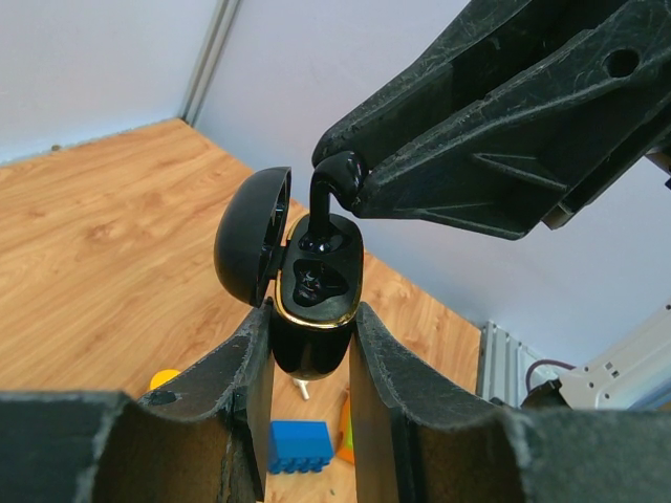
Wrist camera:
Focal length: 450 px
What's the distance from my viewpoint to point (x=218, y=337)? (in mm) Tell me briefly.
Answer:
Close to 532 millimeters.
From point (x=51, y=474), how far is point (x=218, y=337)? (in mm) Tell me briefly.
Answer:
It's about 524 millimeters.
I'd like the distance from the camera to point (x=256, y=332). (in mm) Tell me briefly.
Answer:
Depth: 113 millimeters.
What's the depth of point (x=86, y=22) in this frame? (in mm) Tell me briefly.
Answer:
It's 565 millimeters away.
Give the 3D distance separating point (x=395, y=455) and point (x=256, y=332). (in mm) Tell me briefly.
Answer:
My estimate is 52 millimeters.
